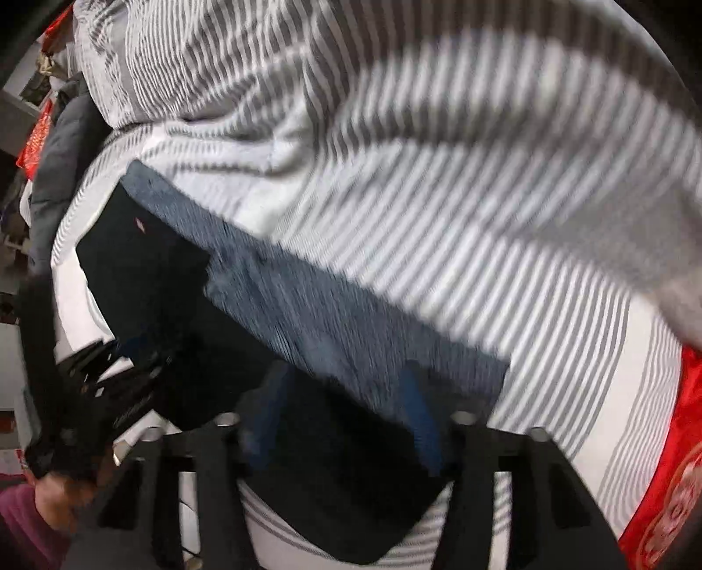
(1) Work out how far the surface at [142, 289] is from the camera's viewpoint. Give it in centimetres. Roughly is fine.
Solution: 24 centimetres
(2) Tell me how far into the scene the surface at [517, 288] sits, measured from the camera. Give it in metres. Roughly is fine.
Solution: 0.19 metres
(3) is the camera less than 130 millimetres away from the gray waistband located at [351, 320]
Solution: nope
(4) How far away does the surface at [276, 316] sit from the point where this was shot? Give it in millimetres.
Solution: 206 millimetres
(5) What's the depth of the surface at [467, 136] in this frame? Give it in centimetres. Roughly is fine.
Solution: 16 centimetres
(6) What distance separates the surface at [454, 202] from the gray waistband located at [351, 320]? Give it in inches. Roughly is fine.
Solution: 5 inches
